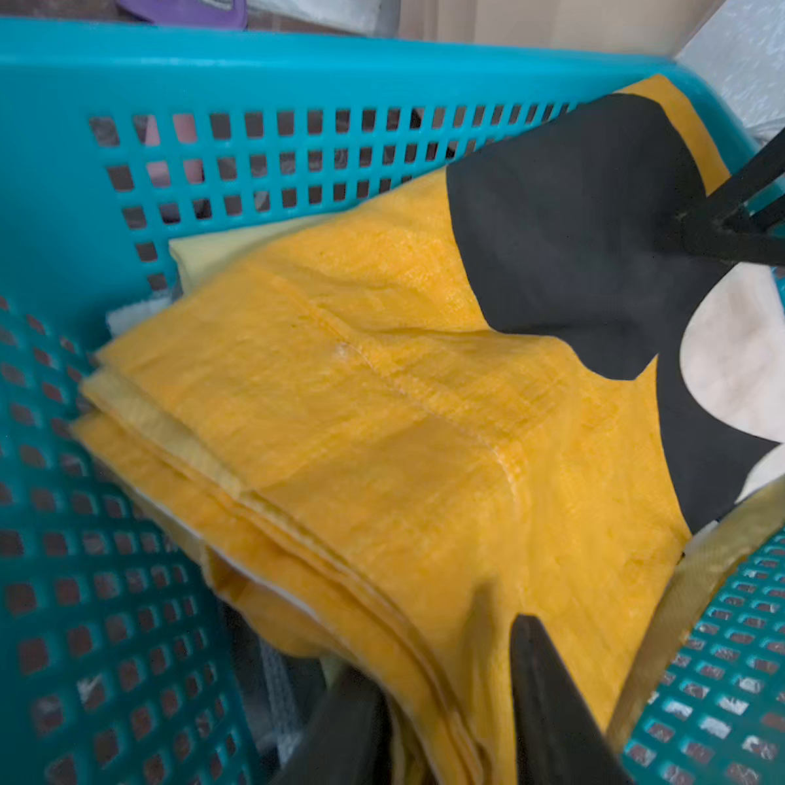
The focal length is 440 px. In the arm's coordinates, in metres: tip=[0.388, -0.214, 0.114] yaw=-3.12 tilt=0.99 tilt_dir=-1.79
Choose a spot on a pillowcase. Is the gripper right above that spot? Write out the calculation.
Pillowcase: pixel (371, 407)
Going straight down, the gripper lands at: (453, 638)
Offset right in the image ≈ -0.020 m
Offset up in the image ≈ 0.053 m
Image right, in the arm's axes = (cos(yaw), sin(yaw)) = (cos(-3.12), sin(-3.12)) = (-1.000, -0.022)
Image up, in the arm's axes = (-sin(yaw), cos(yaw)) = (0.022, -1.000)
Move = offset right · image right + offset up · image up = -0.020 · (-1.000, -0.022) + 0.053 · (0.022, -1.000) = (0.021, -0.053) m
Goal = tip + move = (0.388, -0.214) + (0.021, -0.053) = (0.409, -0.267) m
Length of the move = √(0.021² + (-0.053)²) = 0.057 m
Lined up (within 0.02 m)? 0.057 ≥ 0.02, so no
